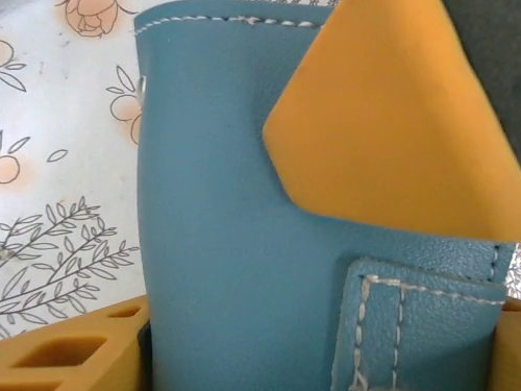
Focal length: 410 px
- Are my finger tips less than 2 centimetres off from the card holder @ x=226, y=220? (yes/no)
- No.
